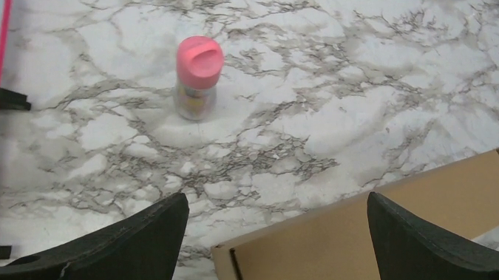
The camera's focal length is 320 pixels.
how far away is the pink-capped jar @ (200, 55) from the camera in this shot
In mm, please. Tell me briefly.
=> Measured from the camera, the pink-capped jar @ (200, 55) is 285 mm away.
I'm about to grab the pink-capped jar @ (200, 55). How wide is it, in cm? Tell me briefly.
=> Measured across, the pink-capped jar @ (200, 55) comes to 3.7 cm.
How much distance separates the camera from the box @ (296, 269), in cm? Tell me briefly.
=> The box @ (296, 269) has a depth from the camera of 21.2 cm.
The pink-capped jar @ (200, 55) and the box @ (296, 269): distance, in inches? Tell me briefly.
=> The segment joining the pink-capped jar @ (200, 55) and the box @ (296, 269) has a length of 7.9 in.
